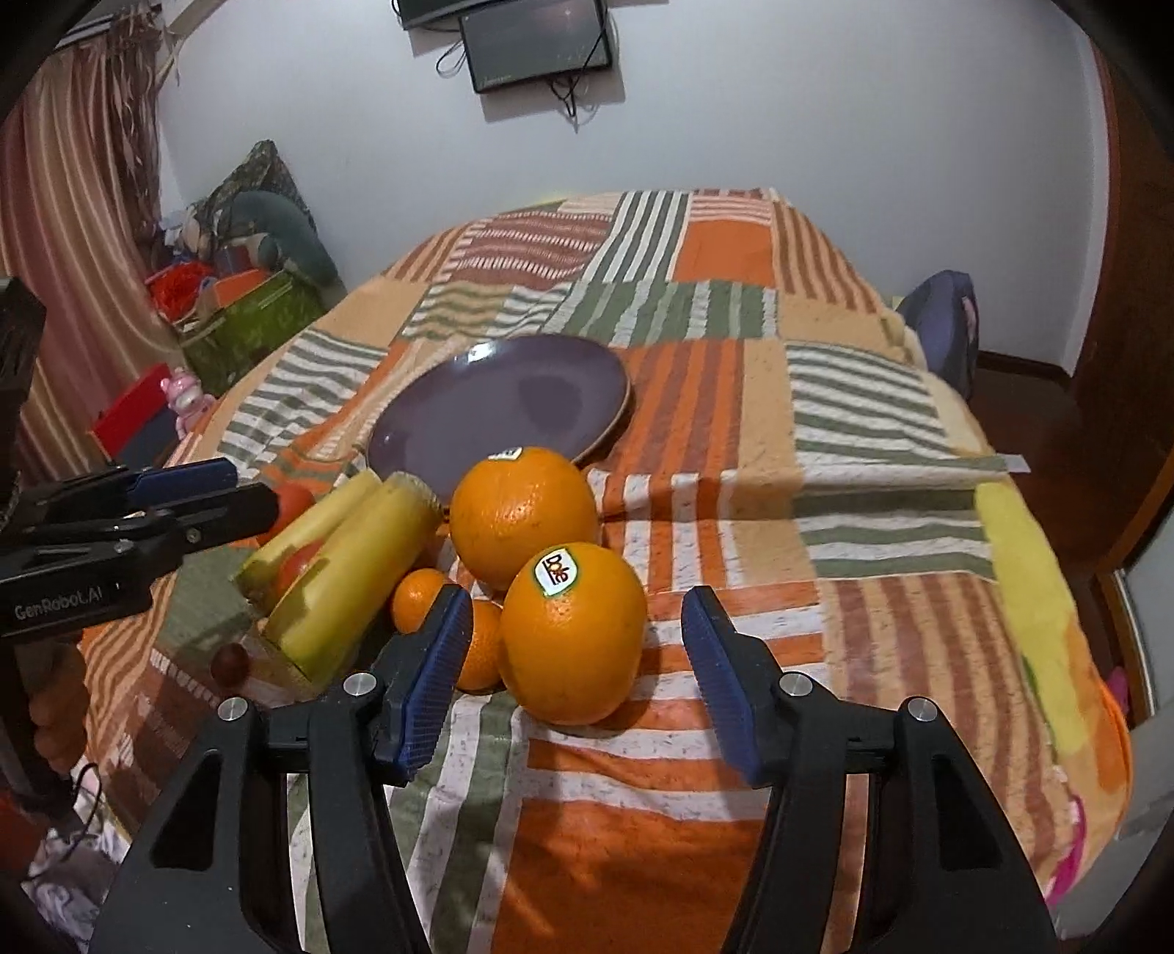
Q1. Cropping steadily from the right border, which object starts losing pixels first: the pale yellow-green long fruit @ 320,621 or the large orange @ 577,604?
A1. The large orange.

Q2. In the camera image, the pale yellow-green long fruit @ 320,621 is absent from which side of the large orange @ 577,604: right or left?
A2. Right.

